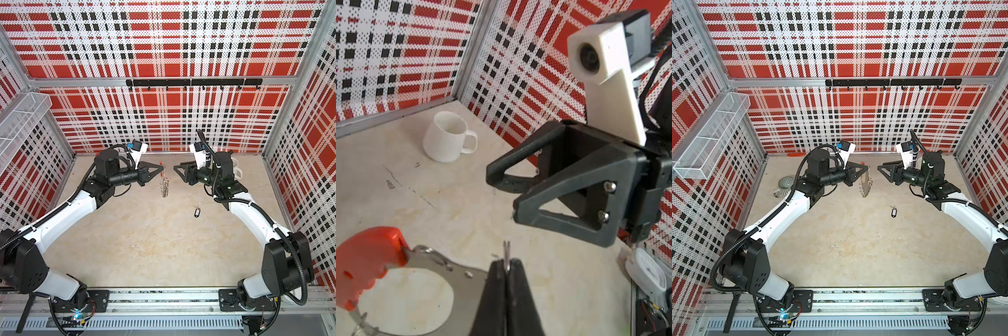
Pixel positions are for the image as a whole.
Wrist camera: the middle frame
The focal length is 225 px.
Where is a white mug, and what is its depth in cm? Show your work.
Location: (446, 136)
Edges: (428, 156), (465, 122)
Size in the image = √((465 − 428)² + (156 − 122)²) = 50 px
Actual size ≈ 11.7 cm
Depth = focal length × actual size ÷ size in the image = 225 × 11.7 ÷ 50 = 52.6 cm
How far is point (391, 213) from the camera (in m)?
0.41
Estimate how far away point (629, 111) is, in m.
0.16
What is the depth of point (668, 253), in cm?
68.1
